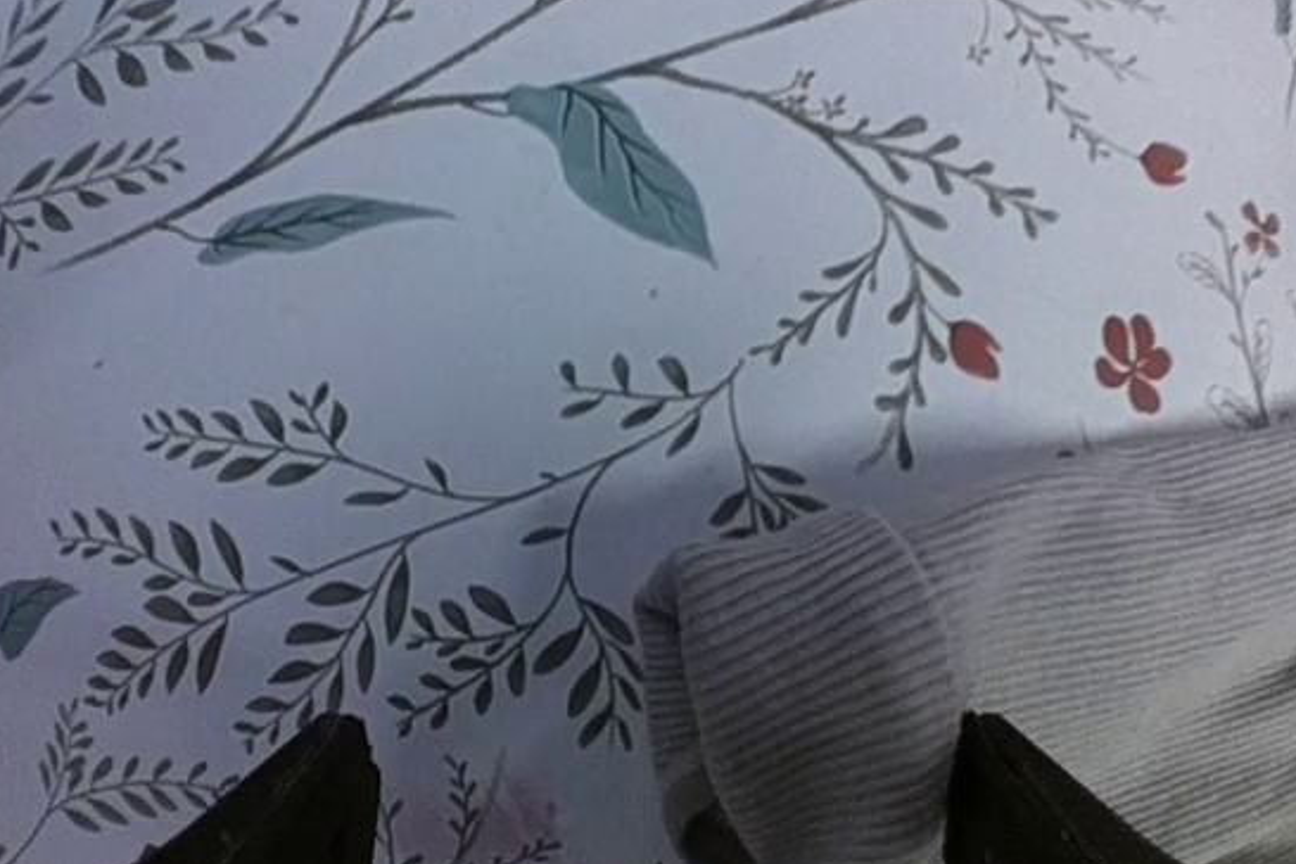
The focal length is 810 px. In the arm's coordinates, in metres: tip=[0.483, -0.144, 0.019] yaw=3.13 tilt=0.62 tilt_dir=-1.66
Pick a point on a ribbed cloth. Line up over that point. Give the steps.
Ribbed cloth: pixel (1188, 615)
Going straight down, the gripper lands at: (655, 747)
Gap right in the image ≈ 0.078 m
Gap up in the image ≈ 0.014 m
Image right, in the arm's axes = (cos(yaw), sin(yaw)) = (cos(3.13), sin(3.13)) = (-1.000, 0.012)
Image up, in the arm's axes = (-sin(yaw), cos(yaw)) = (-0.012, -1.000)
Move = gap right × image right + gap up × image up = 0.078 × (-1.000, 0.012) + 0.014 × (-0.012, -1.000) = (-0.078, -0.013) m
New position = tip + move = (0.483, -0.144) + (-0.078, -0.013) = (0.405, -0.157) m
Distance to move = √((-0.078)² + (-0.013)²) = 0.079 m
Lined up before moving (within 0.02 m)? 0.079 ≥ 0.02, so no
